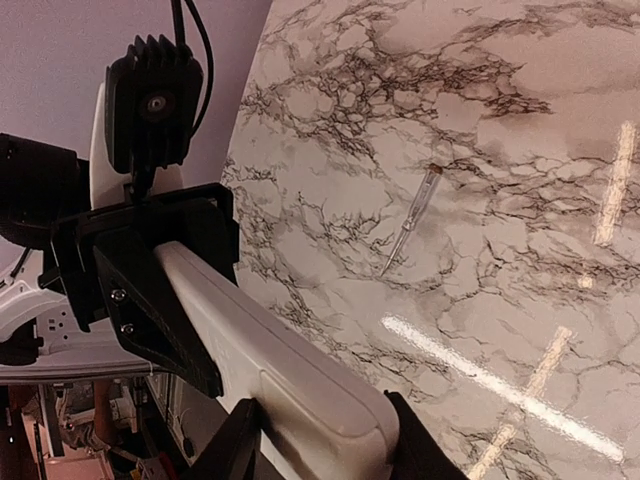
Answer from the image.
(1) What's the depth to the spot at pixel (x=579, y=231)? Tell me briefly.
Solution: Roughly 8.9 inches.
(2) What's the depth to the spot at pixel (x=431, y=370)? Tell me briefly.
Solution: Roughly 12.6 inches.
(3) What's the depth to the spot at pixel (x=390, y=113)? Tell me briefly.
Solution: Roughly 14.8 inches.
